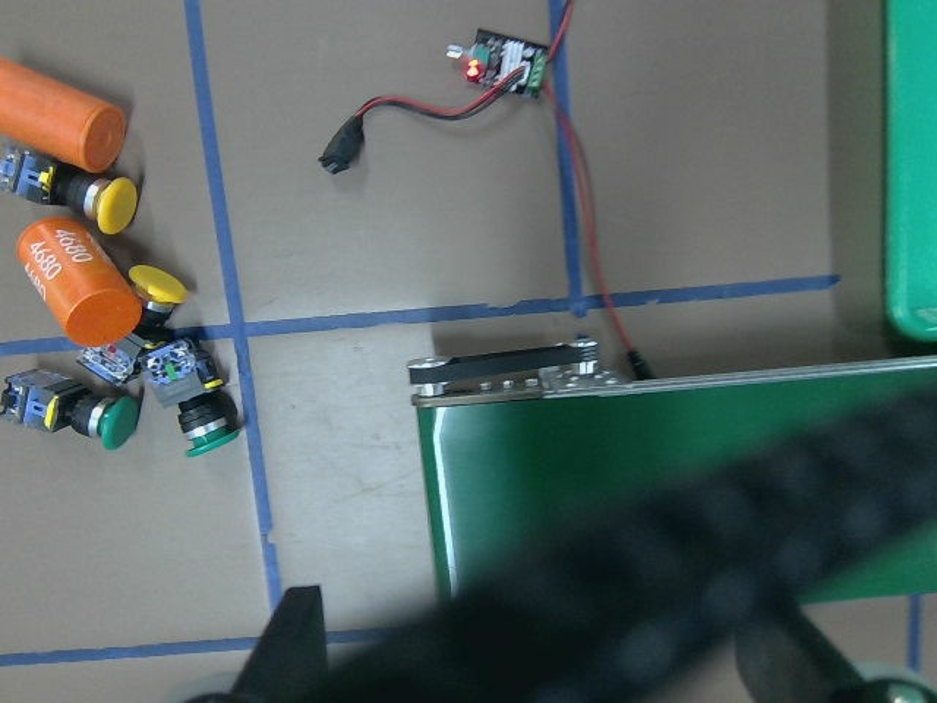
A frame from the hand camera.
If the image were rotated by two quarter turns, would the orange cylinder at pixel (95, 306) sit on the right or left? right
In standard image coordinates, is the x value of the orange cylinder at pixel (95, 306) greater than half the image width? no
